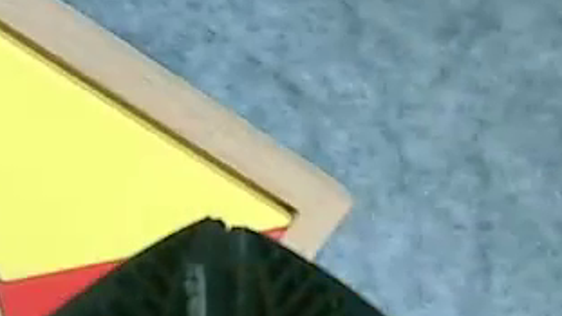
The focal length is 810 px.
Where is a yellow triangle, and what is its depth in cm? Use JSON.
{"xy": [84, 181], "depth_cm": 18.5}
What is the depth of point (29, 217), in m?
0.186
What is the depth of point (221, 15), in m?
0.189
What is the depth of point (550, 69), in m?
0.197
